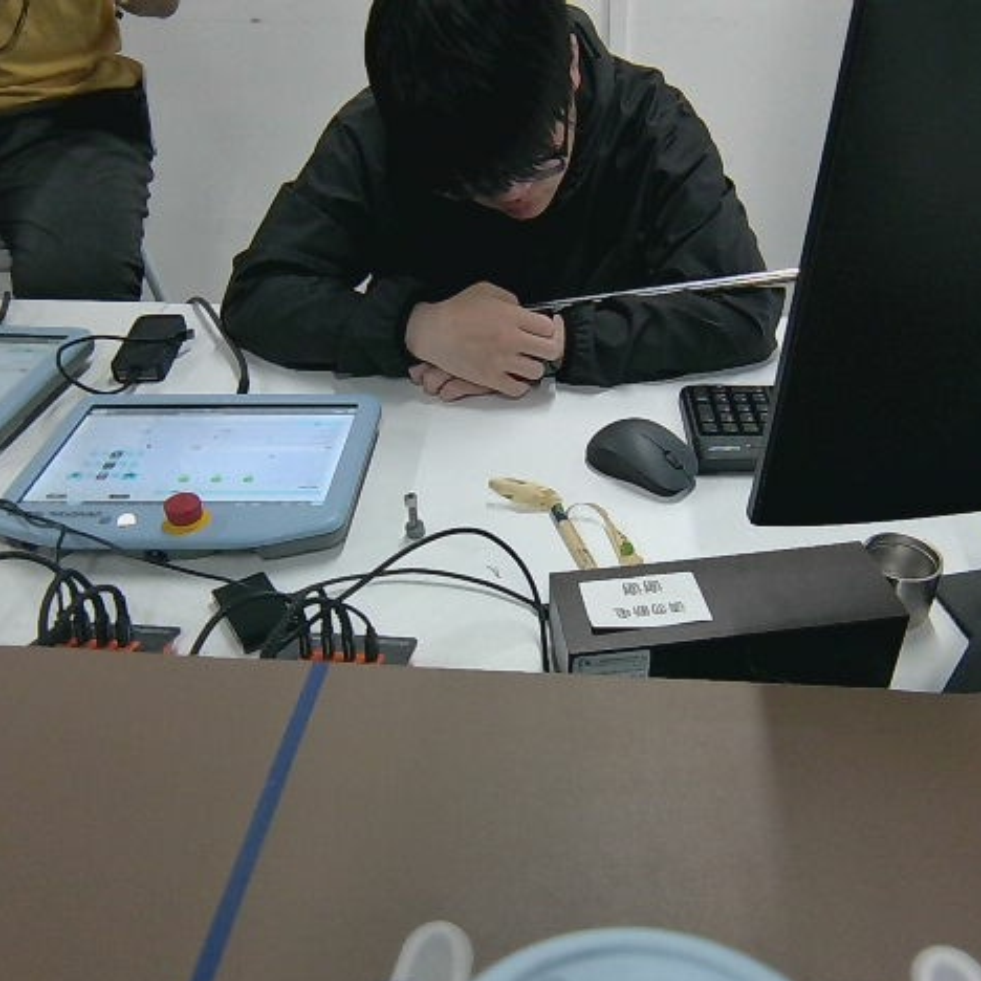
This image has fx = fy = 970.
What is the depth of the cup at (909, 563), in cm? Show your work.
Actual size ≈ 5.6 cm
Endpoints: (893, 533), (931, 603)
Size in the image = sqrt((931 - 893)^2 + (603 - 533)^2) = 80 px
Distance = focal length * actual size / size in the image = 970 * 5.6 / 80 = 67.9 cm
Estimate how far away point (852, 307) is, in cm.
50.3
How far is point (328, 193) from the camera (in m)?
1.05
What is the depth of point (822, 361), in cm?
52.4
